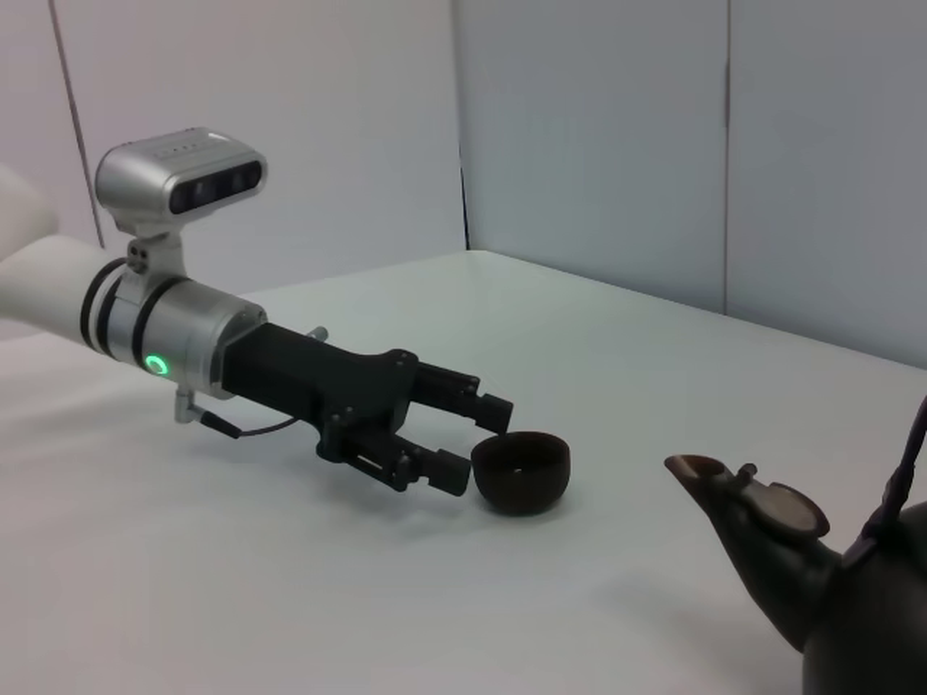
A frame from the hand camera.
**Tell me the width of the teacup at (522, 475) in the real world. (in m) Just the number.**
0.05

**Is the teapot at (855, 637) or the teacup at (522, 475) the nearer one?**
teapot

